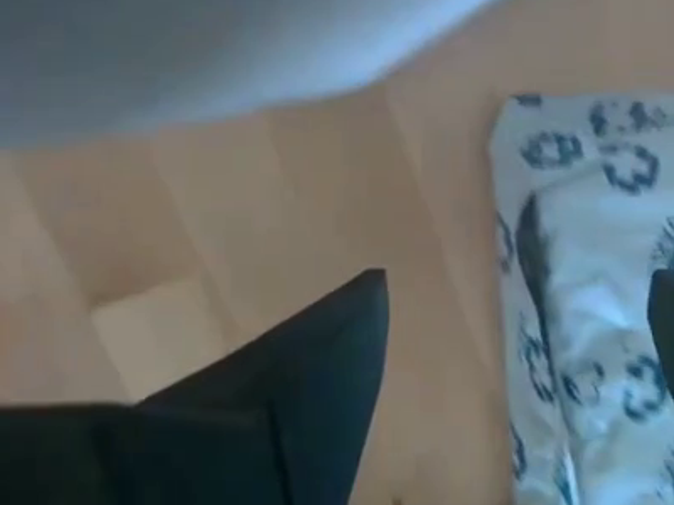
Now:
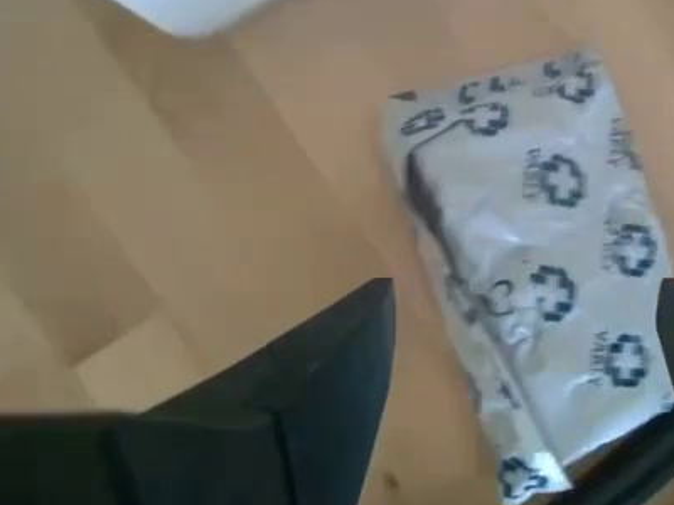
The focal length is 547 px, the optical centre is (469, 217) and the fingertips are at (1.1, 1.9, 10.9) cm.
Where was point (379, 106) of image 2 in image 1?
[500, 108]
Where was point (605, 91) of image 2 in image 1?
out of view
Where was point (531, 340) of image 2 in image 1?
[606, 438]
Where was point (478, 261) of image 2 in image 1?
[573, 336]
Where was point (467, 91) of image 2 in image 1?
[602, 112]
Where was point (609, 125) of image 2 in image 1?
out of view
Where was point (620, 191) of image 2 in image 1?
out of view
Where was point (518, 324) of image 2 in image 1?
[598, 416]
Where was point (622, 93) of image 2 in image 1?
out of view
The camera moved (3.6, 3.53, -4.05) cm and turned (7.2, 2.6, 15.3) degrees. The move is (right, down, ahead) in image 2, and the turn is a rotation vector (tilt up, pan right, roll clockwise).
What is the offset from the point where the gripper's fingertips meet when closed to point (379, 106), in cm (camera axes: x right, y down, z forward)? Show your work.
Same point in image 1: (500, 108)
Lens distortion: small
Without the rotation = (500, 108) rotated by (-7.2, -2.6, -15.3) degrees = (455, 176)
Parallax in x = 455 - 379 = 76 px
Pixels from centre = 455 - 469 = -14 px
Depth = (focal length · move right - pixels from centre · move ahead) / parallax = (547 · 3.6 - (-14) · (-4.05)) / 76 = (1969.2 - 56.7) / 76 = 1912.5 / 76 = 25.2 cm
Right of the camera = (x - centre x) · depth / focal length = (379 - 469) · 25.2 / 547 = -4.1 cm
Down from the camera = (y - centre y) · depth / focal length = (106 - 217) · 25.2 / 547 = -5.1 cm
From the fingertips = (right, down, depth) - fingertips = (-4.1, -5.1, 25.2) - (1.1, 1.9, 10.9) = (-5.2, -7.0, 14.3) cm
Between the fingers? no
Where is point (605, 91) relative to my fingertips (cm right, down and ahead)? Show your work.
Same point in image 1: out of view, so can't triangulate
Depth by eye ≈ 24.7 cm
Right of the camera = (x - centre x) · depth / focal length = (605 - 469) · 24.7 / 547 = 6.1 cm
Down from the camera = (y - centre y) · depth / focal length = (91 - 217) · 24.7 / 547 = -5.7 cm
From the fingertips = (right, down, depth) - fingertips = (6.1, -5.7, 24.7) - (1.1, 1.9, 10.9) = (5.0, -7.6, 13.8) cm
Between the fingers? no
